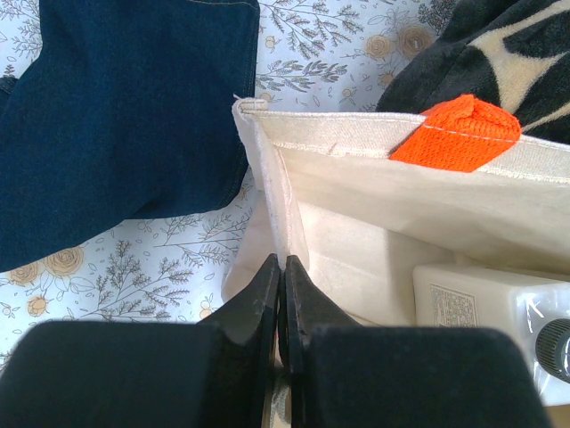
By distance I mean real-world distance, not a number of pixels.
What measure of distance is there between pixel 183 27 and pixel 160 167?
0.144 meters

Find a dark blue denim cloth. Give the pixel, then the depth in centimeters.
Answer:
(125, 107), 27.6 centimeters

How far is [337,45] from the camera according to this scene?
380mm

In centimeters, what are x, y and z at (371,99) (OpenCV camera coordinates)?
(9.3, -13.2, 38.0)

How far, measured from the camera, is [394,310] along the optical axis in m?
0.356

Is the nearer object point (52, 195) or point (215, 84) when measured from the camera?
point (52, 195)

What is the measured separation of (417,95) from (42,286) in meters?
0.397

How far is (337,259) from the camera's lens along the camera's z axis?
1.176ft

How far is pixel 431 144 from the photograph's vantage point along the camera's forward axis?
0.139 metres

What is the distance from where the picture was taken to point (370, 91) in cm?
38.0

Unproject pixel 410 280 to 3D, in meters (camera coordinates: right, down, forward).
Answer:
(0.128, 0.063, 0.359)

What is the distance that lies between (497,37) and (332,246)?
22.1 centimetres

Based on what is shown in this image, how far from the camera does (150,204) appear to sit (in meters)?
0.328

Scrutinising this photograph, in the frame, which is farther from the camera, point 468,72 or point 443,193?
point 468,72

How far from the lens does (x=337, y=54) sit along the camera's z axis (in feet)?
1.245

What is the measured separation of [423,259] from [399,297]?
47 mm

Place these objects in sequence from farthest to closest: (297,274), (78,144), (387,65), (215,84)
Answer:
1. (387,65)
2. (215,84)
3. (78,144)
4. (297,274)

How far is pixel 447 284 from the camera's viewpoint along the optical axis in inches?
11.20
